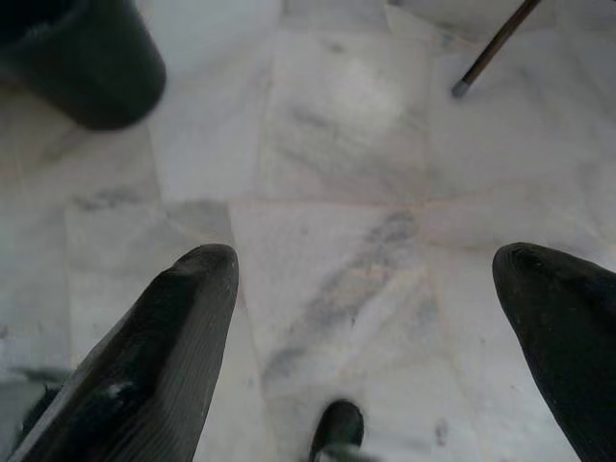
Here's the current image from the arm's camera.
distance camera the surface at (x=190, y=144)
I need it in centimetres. 80.3 centimetres or so.
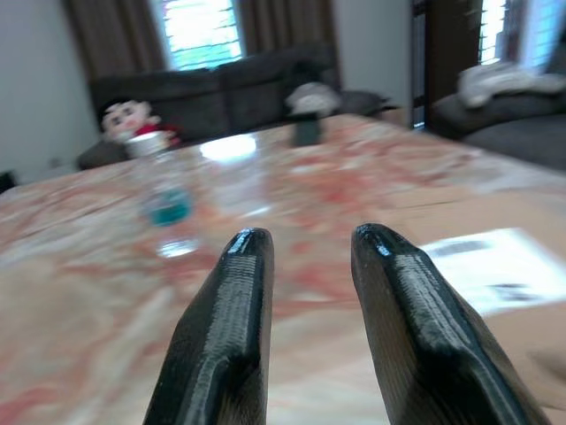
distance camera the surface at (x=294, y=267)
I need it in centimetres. 36.6 centimetres or so.
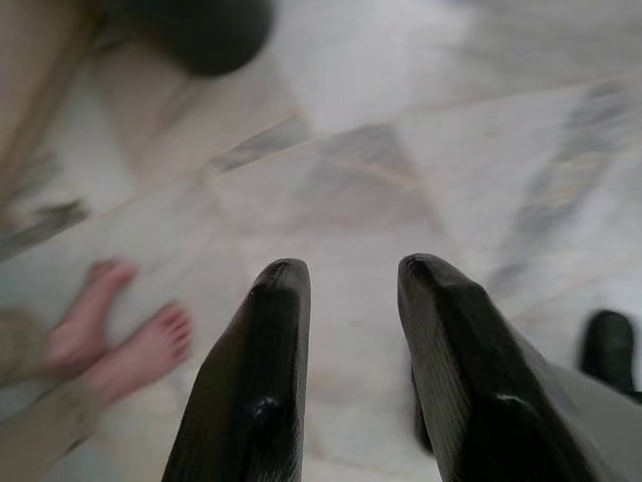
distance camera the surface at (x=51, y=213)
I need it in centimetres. 81.5 centimetres or so.
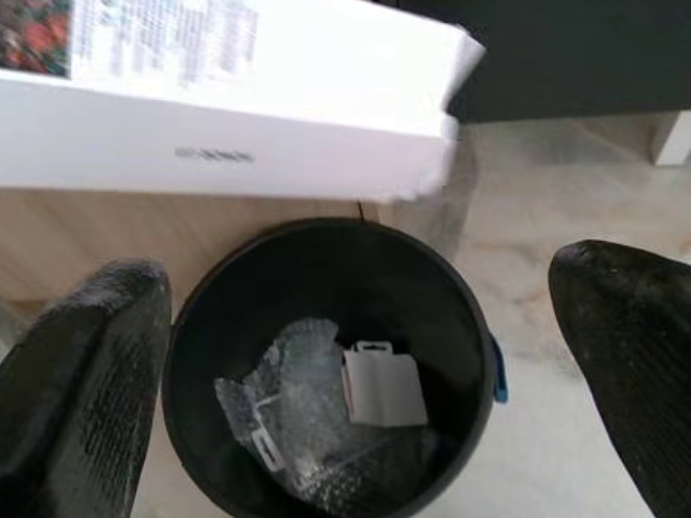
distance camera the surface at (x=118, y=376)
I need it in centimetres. 7.2 centimetres or so.
